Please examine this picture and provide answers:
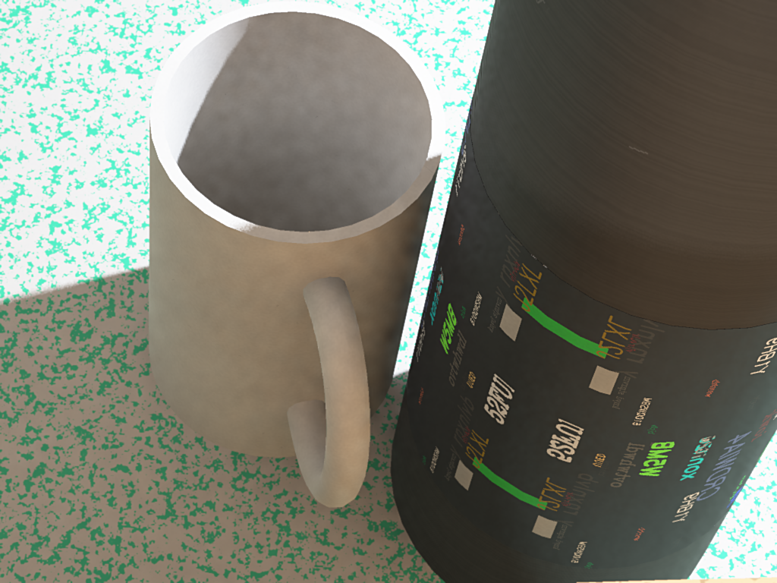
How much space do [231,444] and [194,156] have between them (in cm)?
7.7

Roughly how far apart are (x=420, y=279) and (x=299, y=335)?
94mm

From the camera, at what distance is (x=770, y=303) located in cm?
38.5

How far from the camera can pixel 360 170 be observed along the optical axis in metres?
0.527

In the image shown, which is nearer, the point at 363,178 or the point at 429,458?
the point at 429,458

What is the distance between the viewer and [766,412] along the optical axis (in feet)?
1.436

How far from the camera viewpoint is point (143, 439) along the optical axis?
539 millimetres

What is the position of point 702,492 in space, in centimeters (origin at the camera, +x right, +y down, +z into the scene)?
(7.1, 4.5, 46.2)

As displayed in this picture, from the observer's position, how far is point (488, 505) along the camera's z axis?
0.479 meters

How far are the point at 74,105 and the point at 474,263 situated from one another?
0.207 m

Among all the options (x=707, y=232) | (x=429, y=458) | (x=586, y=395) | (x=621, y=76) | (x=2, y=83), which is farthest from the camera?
(x=2, y=83)

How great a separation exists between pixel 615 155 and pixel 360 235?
10.8 cm

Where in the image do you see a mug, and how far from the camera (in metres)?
[294,162], 0.535 metres

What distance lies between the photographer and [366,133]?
513 millimetres

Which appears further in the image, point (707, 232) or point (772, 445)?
point (772, 445)

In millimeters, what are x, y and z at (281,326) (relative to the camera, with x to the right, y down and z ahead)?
(-25, 8, 481)

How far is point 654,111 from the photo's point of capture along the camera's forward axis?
0.341m

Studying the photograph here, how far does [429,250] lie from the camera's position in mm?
578
